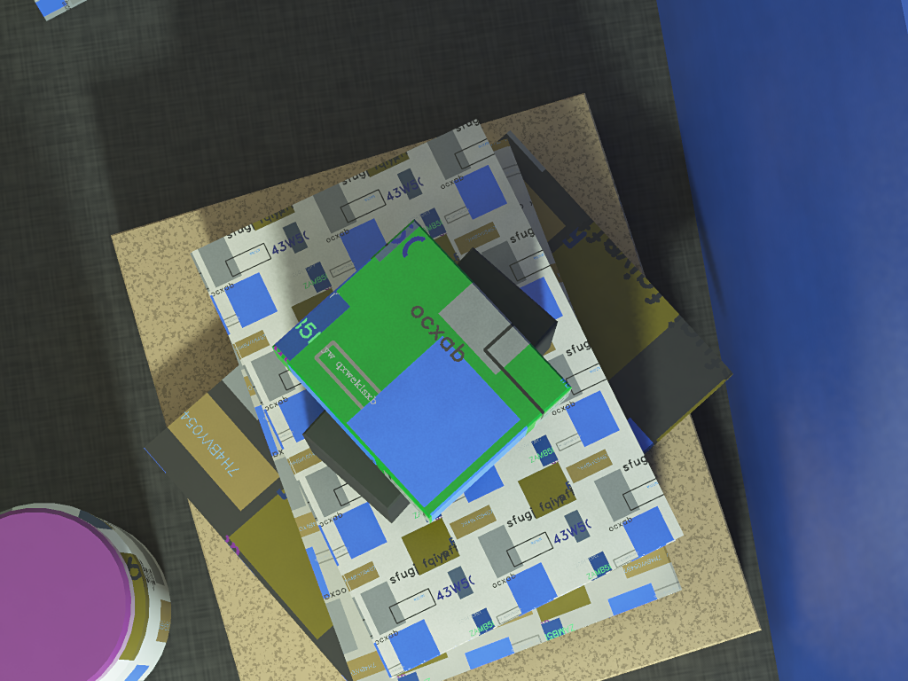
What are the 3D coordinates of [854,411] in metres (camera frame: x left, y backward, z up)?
(-0.137, -0.738, -0.024)

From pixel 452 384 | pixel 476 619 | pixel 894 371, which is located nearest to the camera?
pixel 894 371

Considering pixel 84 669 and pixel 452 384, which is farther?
pixel 84 669

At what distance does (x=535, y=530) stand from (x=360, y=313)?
0.139 metres

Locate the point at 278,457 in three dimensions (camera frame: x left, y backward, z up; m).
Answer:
(0.075, -0.923, -0.050)

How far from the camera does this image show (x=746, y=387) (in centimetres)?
95.9

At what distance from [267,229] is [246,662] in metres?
0.195

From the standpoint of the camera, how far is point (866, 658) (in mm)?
783

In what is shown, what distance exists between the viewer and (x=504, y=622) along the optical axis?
35.88 inches

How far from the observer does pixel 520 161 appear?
973mm

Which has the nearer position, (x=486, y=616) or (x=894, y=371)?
(x=894, y=371)

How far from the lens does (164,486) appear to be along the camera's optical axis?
100.9 cm

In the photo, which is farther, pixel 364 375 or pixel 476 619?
pixel 476 619

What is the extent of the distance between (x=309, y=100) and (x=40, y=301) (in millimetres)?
160

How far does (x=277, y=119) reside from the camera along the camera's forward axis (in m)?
1.037

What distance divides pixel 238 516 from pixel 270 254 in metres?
0.123

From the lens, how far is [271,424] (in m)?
0.893

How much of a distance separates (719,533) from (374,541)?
6.68 inches

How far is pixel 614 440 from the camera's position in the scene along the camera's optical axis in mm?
891

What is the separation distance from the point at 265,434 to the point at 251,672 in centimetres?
11.0

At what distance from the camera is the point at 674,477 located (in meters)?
0.966

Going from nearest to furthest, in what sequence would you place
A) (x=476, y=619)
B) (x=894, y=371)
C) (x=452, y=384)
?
(x=894, y=371) < (x=452, y=384) < (x=476, y=619)

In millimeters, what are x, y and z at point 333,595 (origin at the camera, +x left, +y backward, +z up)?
(51, -914, -108)
